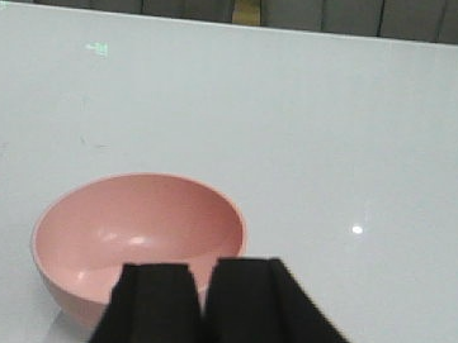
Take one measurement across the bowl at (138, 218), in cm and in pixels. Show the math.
Physical size ~ 13.3 cm
Opposite edges: (39, 269), (238, 213)
Size in pixels = sqrt((238 - 39)**2 + (269 - 213)**2) = 207 px
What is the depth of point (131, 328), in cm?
9.7
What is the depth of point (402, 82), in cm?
73.0
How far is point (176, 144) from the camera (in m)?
0.60
